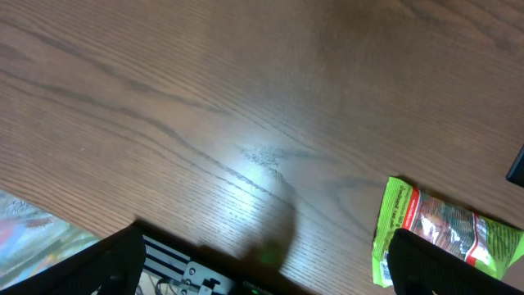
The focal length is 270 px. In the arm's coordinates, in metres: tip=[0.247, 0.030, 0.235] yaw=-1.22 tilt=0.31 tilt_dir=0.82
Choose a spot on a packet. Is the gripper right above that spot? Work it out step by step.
Packet: at (481, 241)
Where the gripper would land: (291, 140)
Error right in the image ≈ 0.215 m
Error up in the image ≈ -0.101 m
Image right, in the arm's axes = (cos(yaw), sin(yaw)) = (cos(-1.22), sin(-1.22)) = (0.344, -0.939)
Image up, in the arm's axes = (-sin(yaw), cos(yaw)) = (0.939, 0.344)
Move = error right × image right + error up × image up = 0.215 × (0.344, -0.939) + (-0.101) × (0.939, 0.344) = (-0.021, -0.237) m
New position = tip + move = (0.247, 0.030) + (-0.021, -0.237) = (0.226, -0.207) m
Distance to move = √((-0.021)² + (-0.237)²) = 0.238 m
Lined up (within 0.02 m)? 0.238 ≥ 0.02, so no
